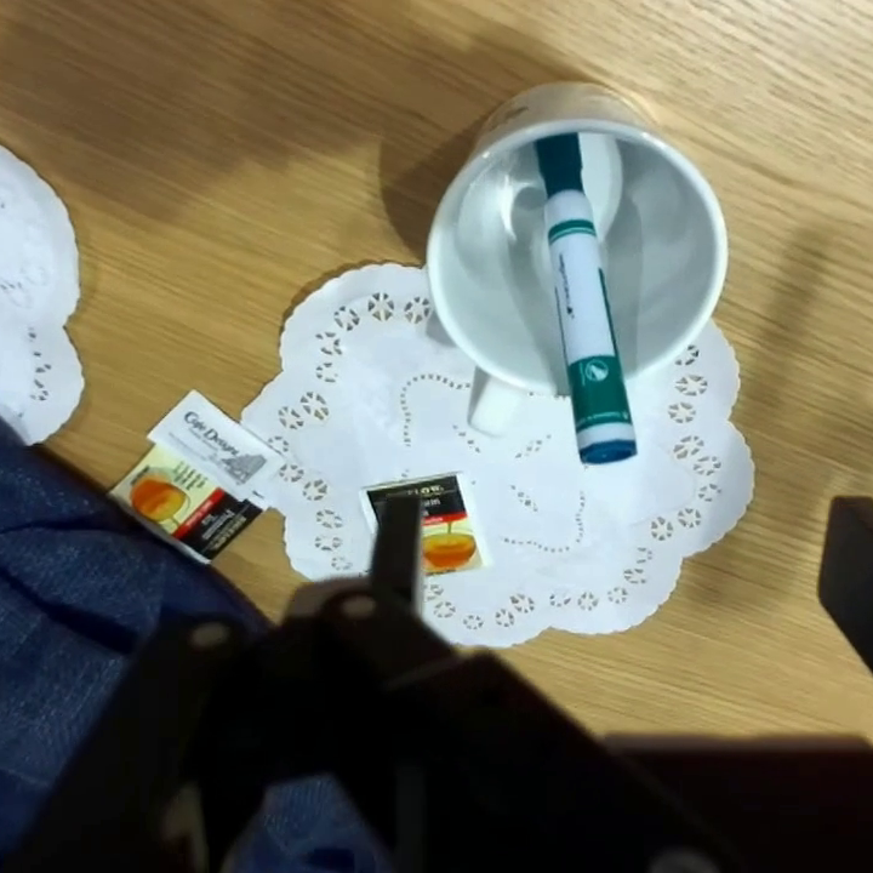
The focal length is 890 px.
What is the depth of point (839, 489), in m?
0.438
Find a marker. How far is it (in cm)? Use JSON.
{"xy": [598, 392], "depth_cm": 28.6}
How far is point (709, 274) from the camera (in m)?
0.281
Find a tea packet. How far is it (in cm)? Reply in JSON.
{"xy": [452, 523], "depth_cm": 45.5}
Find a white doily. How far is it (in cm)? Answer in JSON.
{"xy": [587, 529], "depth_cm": 45.6}
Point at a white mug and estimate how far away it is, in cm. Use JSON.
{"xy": [646, 189], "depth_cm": 32.7}
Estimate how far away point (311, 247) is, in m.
0.376
